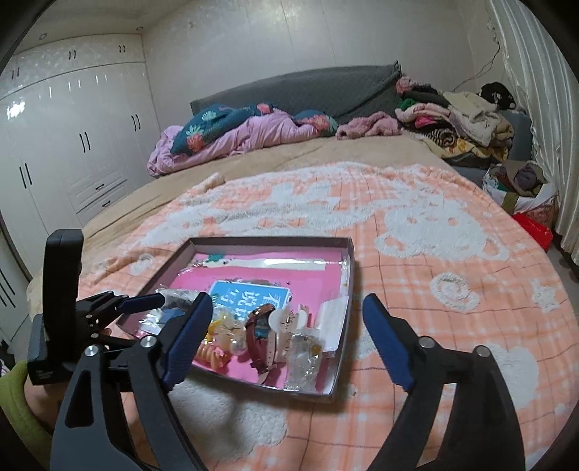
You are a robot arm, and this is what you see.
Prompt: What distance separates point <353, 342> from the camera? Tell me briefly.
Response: Point <353, 342> lies at roughly 21.4 centimetres from the camera.

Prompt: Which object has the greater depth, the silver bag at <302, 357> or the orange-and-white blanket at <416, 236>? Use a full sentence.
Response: Comparing the silver bag at <302, 357> with the orange-and-white blanket at <416, 236>, the object at greater depth is the orange-and-white blanket.

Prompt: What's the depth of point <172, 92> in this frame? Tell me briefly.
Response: The z-distance from the camera to point <172, 92> is 206.2 centimetres.

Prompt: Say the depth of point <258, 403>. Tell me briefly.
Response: The z-distance from the camera to point <258, 403> is 17.7 centimetres.

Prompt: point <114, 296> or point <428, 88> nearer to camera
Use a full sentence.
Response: In the depth comparison of point <114, 296> and point <428, 88>, the closer one is point <114, 296>.

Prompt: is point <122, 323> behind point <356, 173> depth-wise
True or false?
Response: False

